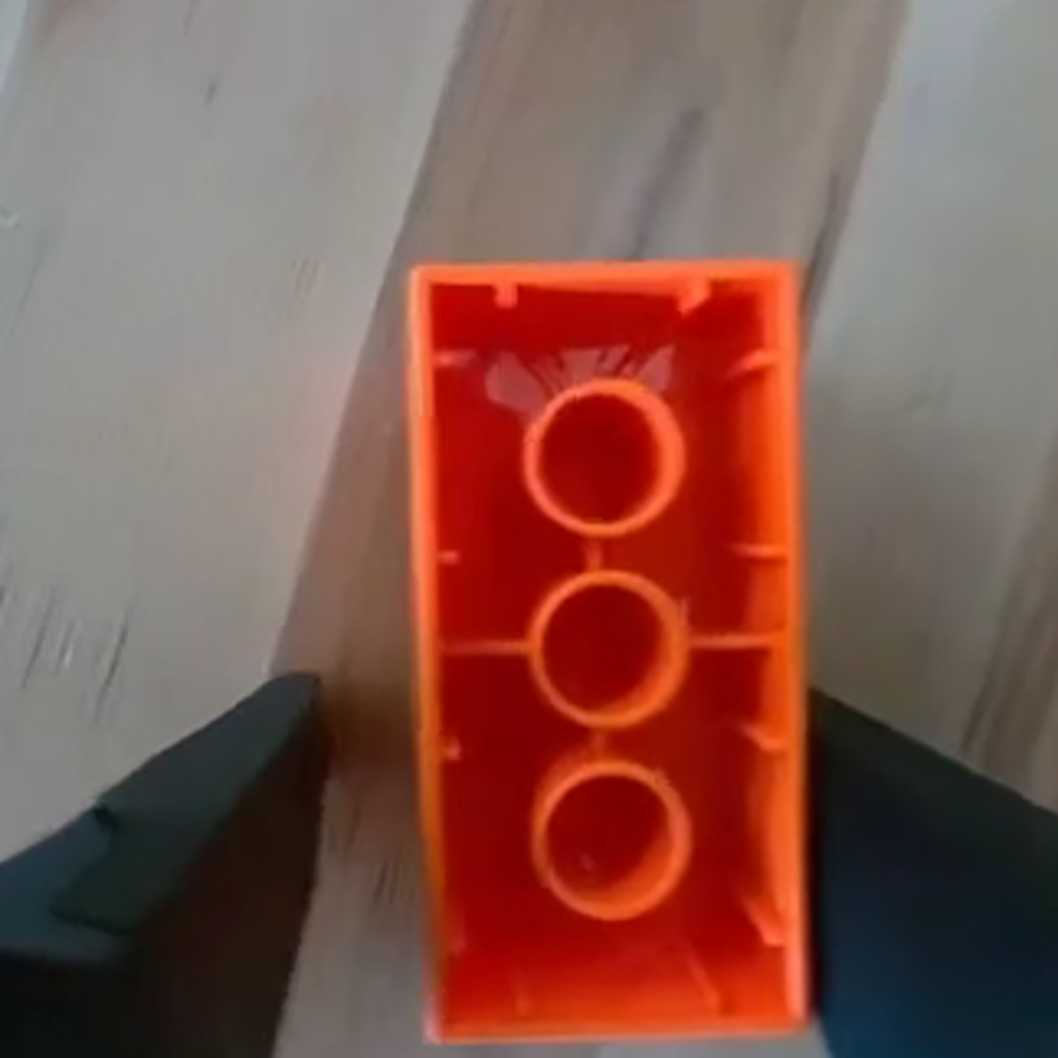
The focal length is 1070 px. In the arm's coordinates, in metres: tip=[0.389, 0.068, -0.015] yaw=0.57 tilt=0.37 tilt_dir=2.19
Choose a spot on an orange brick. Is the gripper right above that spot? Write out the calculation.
Orange brick: at (607, 640)
Spot straight below the gripper: (549, 729)
Error right in the image ≈ 0.003 m
Error up in the image ≈ 0.010 m
Image right, in the arm's axes = (cos(yaw), sin(yaw)) = (cos(0.57), sin(0.57)) = (0.842, 0.540)
Image up, in the arm's axes = (-sin(yaw), cos(yaw)) = (-0.540, 0.842)
Move = error right × image right + error up × image up = 0.003 × (0.842, 0.540) + 0.010 × (-0.540, 0.842) = (-0.003, 0.010) m
New position = tip + move = (0.389, 0.068) + (-0.003, 0.010) = (0.386, 0.078) m
Length of the move = √((-0.003)² + 0.010²) = 0.010 m
Lined up (within 0.02 m)? 0.010 < 0.02, so yes
